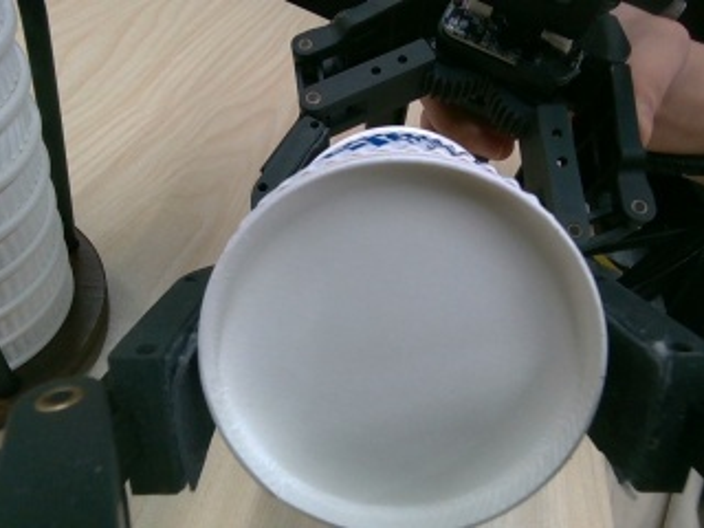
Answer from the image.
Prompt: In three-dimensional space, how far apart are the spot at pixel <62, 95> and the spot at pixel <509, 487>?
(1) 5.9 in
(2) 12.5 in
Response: 2

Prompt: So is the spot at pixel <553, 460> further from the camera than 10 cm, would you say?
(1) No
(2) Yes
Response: 1

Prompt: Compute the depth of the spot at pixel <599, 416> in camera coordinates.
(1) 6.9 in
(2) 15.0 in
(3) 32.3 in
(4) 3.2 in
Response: 4

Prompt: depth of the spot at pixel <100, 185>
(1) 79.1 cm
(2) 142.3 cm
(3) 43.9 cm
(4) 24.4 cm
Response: 4

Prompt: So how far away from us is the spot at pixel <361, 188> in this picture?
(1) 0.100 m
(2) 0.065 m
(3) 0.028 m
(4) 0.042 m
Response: 2

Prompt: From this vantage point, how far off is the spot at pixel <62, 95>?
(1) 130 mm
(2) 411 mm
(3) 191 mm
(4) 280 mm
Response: 4

